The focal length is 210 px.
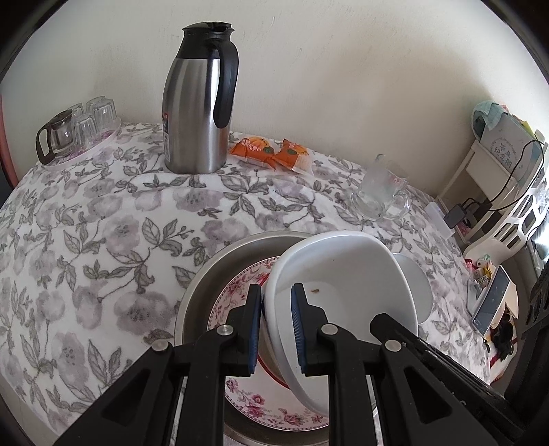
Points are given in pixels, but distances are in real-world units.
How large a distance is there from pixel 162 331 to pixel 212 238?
5.61 inches

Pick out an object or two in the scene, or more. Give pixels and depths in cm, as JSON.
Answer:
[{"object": "floral-cloth table", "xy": [102, 219], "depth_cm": 24.5}]

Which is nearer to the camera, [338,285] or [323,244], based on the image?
[323,244]

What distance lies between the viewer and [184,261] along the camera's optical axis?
25.2 cm

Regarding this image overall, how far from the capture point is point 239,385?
5.88 inches

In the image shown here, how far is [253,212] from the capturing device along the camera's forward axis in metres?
0.329

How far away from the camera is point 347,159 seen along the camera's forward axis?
56.3 centimetres

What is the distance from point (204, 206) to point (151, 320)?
0.187 m

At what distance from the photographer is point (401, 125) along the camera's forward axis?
45.5 cm

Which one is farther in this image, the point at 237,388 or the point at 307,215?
the point at 307,215

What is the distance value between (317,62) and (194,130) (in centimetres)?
33.5

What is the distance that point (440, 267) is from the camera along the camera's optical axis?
1.190ft

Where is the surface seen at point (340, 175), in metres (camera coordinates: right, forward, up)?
(0.158, 0.465, 0.143)

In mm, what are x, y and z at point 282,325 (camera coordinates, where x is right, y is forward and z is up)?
(7, 151, -68)

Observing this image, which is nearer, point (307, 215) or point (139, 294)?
point (139, 294)

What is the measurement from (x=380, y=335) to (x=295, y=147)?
39.0 centimetres

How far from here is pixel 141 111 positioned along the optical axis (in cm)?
43.4

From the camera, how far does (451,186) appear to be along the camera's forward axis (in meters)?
0.535
